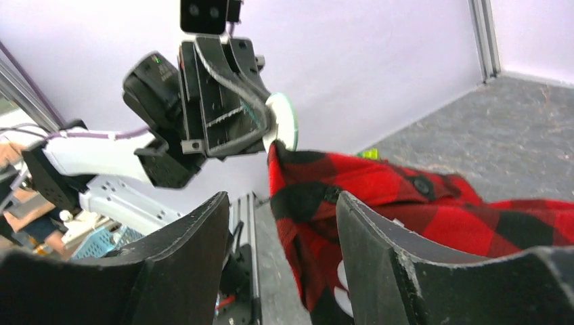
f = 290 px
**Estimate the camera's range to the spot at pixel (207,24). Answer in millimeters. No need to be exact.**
The camera is separated from the spot at pixel (207,24) by 266 mm.

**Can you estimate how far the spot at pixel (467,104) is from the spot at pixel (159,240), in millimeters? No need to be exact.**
Straight-line distance, the spot at pixel (159,240) to the spot at pixel (467,104): 770 mm.

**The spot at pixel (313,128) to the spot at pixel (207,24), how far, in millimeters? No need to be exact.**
The spot at pixel (207,24) lies at a distance from the spot at pixel (313,128) of about 544 mm.

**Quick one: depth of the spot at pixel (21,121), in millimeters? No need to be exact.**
The depth at the spot at pixel (21,121) is 671 mm.

